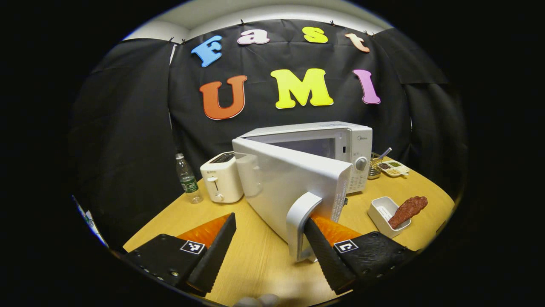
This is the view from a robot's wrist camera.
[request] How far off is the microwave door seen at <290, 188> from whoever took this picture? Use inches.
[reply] roughly 6.8 inches
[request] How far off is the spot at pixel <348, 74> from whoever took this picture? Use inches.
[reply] roughly 25.9 inches
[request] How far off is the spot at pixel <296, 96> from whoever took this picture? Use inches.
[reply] roughly 28.9 inches
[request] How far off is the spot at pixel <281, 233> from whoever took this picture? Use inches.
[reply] roughly 9.6 inches
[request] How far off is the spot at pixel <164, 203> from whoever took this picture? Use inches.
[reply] roughly 24.7 inches
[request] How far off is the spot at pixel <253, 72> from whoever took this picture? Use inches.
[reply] roughly 27.6 inches
